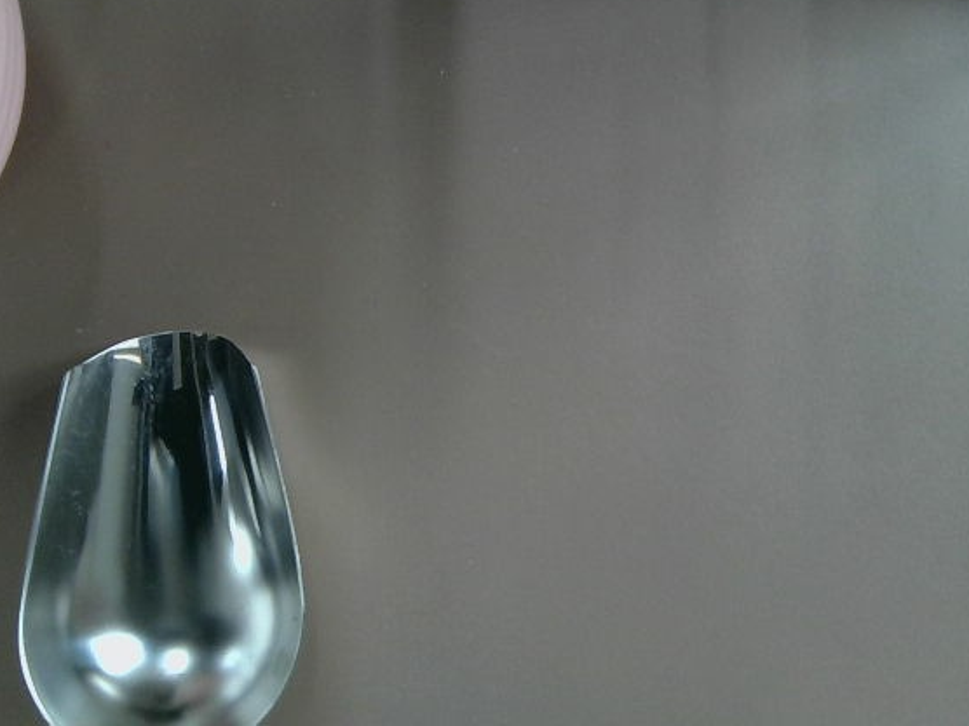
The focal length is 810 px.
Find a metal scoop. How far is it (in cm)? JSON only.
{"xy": [159, 537], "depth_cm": 28.8}
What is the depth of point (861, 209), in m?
0.321
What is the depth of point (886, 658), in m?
0.326
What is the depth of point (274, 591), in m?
0.287
